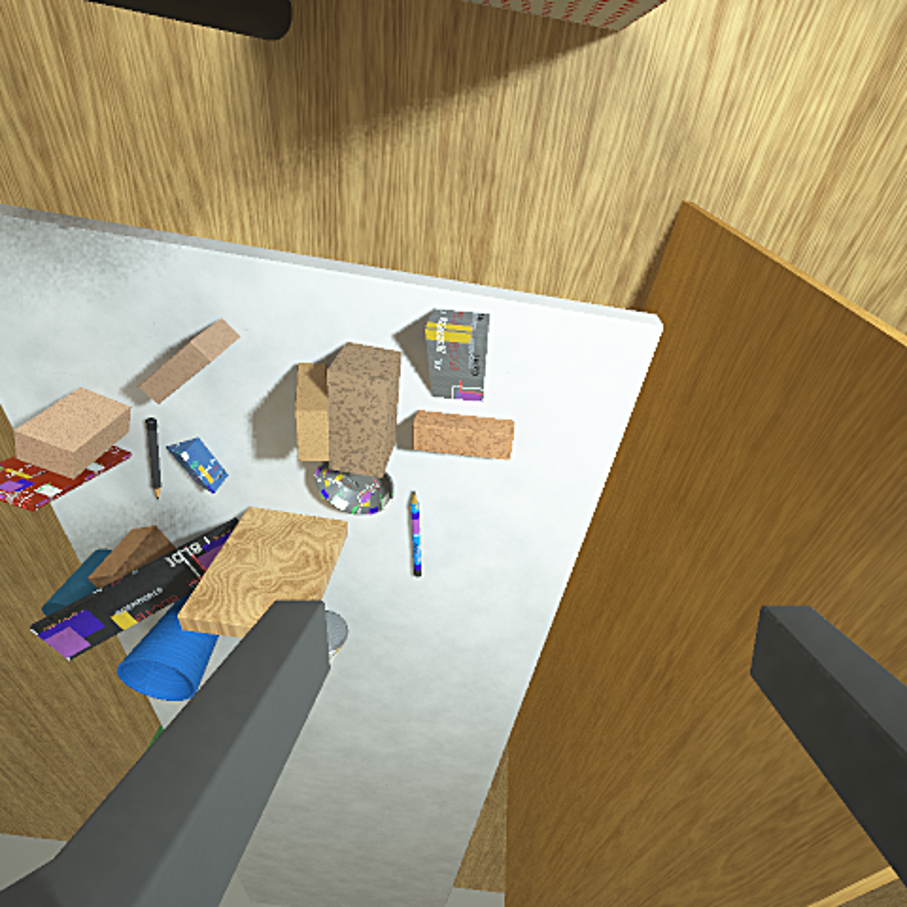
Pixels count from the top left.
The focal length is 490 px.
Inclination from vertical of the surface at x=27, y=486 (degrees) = 19
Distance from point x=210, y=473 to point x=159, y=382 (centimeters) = 12.0
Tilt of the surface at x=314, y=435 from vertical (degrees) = 71
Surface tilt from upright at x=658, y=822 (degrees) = 0
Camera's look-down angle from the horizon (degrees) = 53
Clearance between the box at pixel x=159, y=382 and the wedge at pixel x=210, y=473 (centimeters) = 6.5
